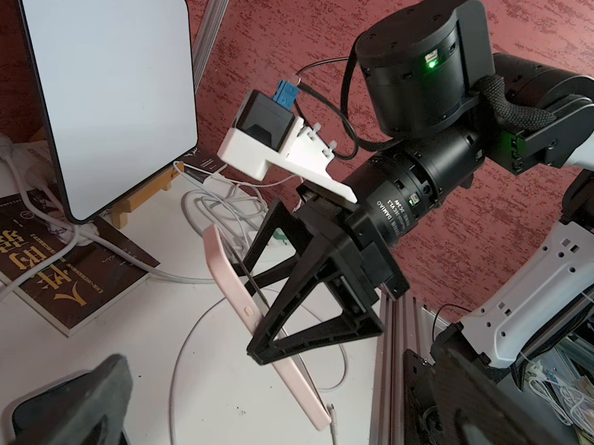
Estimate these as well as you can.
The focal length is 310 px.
The dark phone sits 30.3 cm from the gripper's fingertips.
